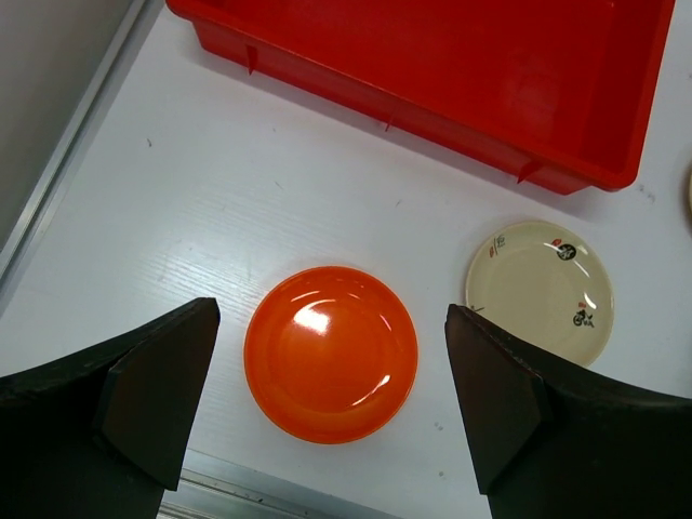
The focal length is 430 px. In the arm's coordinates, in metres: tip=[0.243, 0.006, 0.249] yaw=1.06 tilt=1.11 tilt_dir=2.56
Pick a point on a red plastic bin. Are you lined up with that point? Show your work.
Red plastic bin: at (534, 87)
Going straight down, the gripper lands at: (300, 339)
Gap right in the image: about 0.242 m
Gap up in the image: about 0.272 m
Image right, in the arm's axes = (cos(yaw), sin(yaw)) = (cos(1.06), sin(1.06)) = (0.489, 0.872)
Image up, in the arm's axes = (-sin(yaw), cos(yaw)) = (-0.872, 0.489)
Move = gap right * image right + gap up * image up = 0.242 * (0.489, 0.872) + 0.272 * (-0.872, 0.489) = (-0.119, 0.344) m
Goal = tip + move = (0.243, 0.006) + (-0.119, 0.344) = (0.124, 0.350) m
Distance to move = sqrt((-0.119)^2 + 0.344^2) = 0.364 m
Lined up (within 0.02 m)? 0.364 >= 0.02, so no
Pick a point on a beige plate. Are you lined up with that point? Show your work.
Beige plate: at (536, 280)
Going straight down, the gripper lands at: (300, 339)
Gap right in the image: about 0.231 m
Gap up in the image: about 0.061 m
Image right, in the arm's axes = (cos(yaw), sin(yaw)) = (cos(1.06), sin(1.06)) = (0.489, 0.872)
Image up, in the arm's axes = (-sin(yaw), cos(yaw)) = (-0.872, 0.489)
Move = gap right * image right + gap up * image up = 0.231 * (0.489, 0.872) + 0.061 * (-0.872, 0.489) = (0.060, 0.231) m
Goal = tip + move = (0.243, 0.006) + (0.060, 0.231) = (0.303, 0.237) m
Distance to move = sqrt(0.060^2 + 0.231^2) = 0.239 m
Lined up (within 0.02 m)? 0.239 >= 0.02, so no
